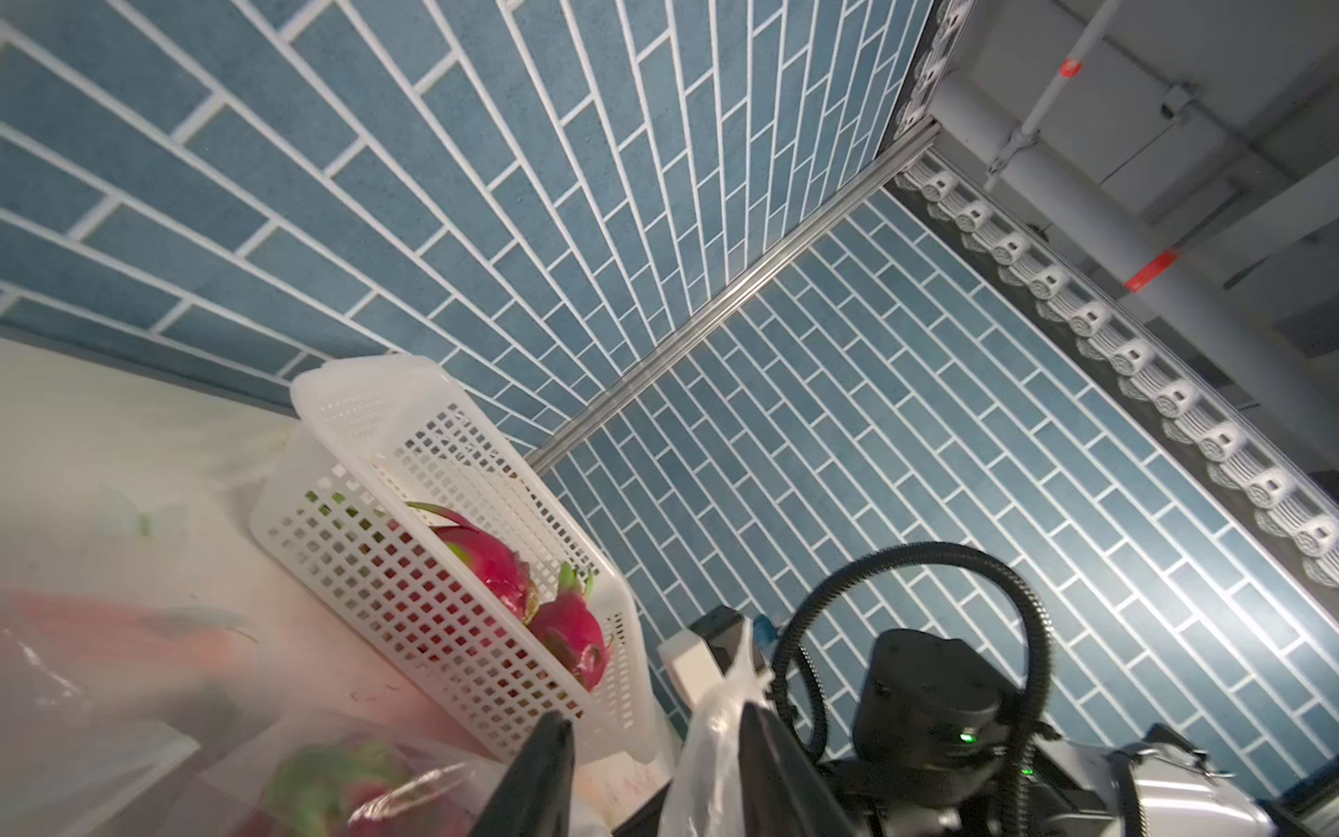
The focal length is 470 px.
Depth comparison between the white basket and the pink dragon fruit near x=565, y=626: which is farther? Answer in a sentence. Between the white basket and the pink dragon fruit near x=565, y=626, the object deeper in the scene is the white basket.
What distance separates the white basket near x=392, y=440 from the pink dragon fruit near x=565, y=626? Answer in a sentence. The distance from the white basket near x=392, y=440 to the pink dragon fruit near x=565, y=626 is 25.7 cm.
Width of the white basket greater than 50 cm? No
